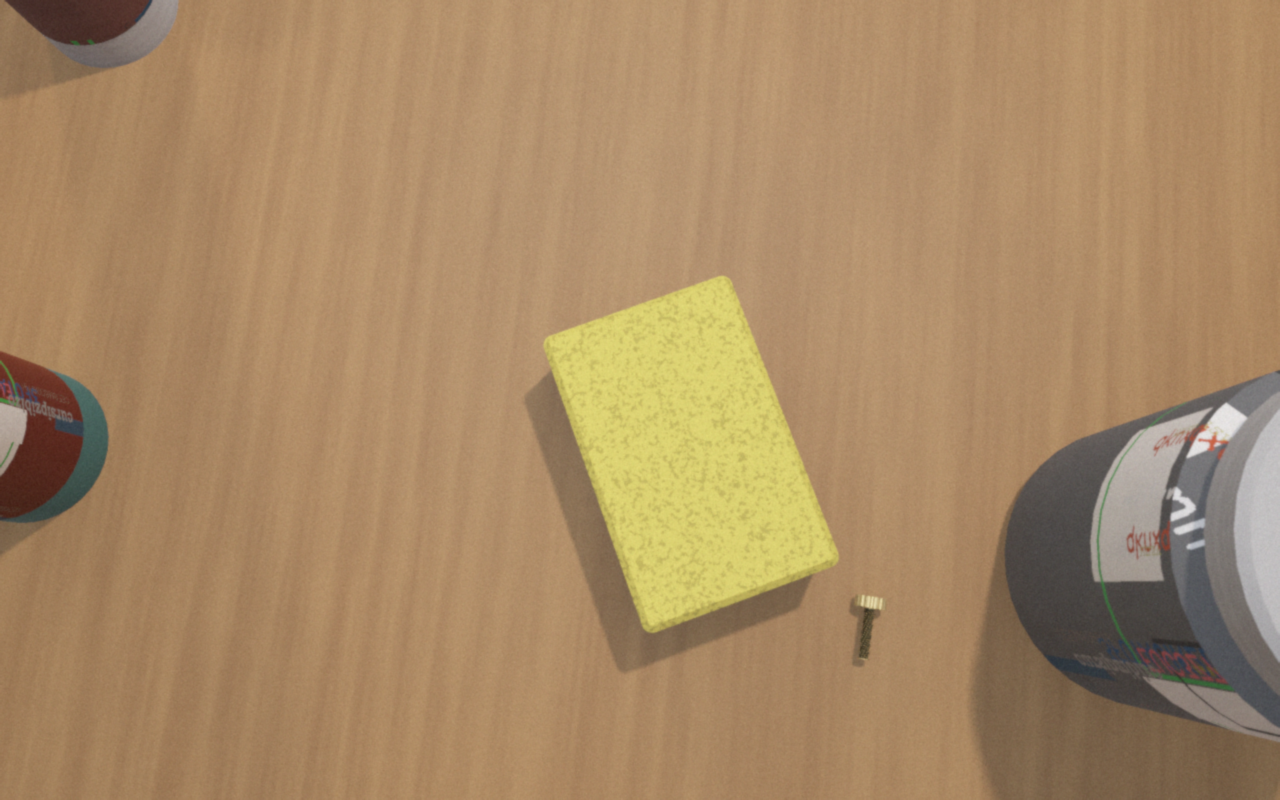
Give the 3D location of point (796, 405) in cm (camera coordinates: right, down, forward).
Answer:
(5.0, 0.2, 33.0)

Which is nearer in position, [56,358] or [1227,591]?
[1227,591]

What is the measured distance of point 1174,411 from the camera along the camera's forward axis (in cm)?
25.0

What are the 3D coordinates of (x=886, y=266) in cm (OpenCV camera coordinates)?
(8.1, -4.4, 33.8)

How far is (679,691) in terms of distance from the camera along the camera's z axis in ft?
1.031

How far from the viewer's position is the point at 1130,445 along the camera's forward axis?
25.5 cm

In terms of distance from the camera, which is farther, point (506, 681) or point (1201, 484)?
point (506, 681)

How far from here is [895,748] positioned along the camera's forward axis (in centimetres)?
31.1

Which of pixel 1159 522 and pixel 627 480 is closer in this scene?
pixel 1159 522

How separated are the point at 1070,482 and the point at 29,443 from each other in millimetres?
289

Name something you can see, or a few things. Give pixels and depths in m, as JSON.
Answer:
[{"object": "bolt", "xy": [868, 621], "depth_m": 0.312}]

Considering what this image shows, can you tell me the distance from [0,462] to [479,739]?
0.509 ft

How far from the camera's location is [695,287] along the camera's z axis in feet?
0.985

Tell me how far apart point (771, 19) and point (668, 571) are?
196 mm

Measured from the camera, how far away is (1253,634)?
197mm

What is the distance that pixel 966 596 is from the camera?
0.319 meters

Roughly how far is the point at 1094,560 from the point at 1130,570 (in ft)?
0.062

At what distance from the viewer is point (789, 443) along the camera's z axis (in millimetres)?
291
